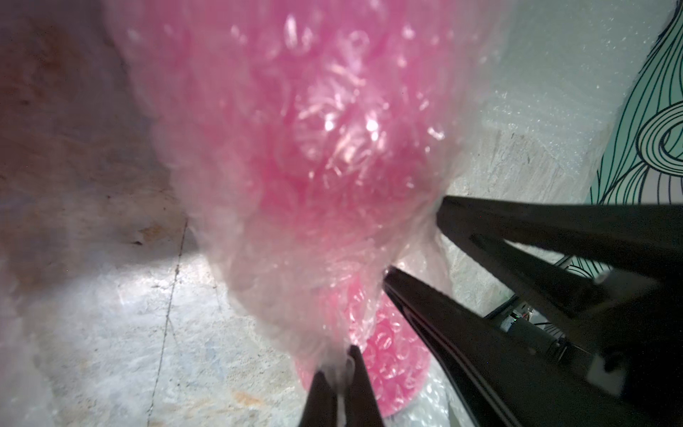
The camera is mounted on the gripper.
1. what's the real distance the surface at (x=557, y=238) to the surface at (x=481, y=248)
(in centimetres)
2.9cm
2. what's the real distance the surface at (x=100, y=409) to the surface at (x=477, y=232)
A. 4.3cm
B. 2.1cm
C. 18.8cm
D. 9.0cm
C.
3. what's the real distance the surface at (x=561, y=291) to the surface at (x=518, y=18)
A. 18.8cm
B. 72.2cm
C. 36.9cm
A.
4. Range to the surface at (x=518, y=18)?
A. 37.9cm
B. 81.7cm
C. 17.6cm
C.
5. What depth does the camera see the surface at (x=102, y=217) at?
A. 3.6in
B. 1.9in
A.
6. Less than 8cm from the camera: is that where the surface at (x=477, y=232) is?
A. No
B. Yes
A.
